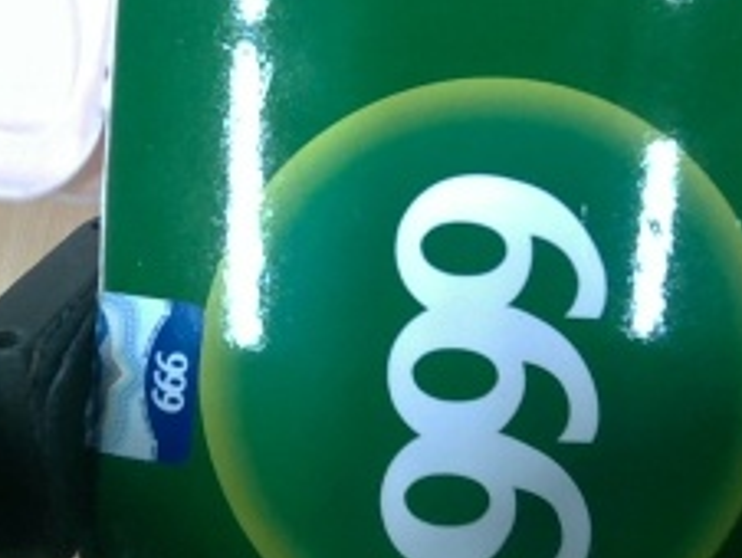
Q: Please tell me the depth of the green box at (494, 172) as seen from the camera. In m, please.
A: Around 0.07 meters.
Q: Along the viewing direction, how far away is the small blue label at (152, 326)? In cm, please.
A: Around 7 centimeters.
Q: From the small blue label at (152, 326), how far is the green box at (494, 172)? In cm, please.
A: Around 4 centimeters.
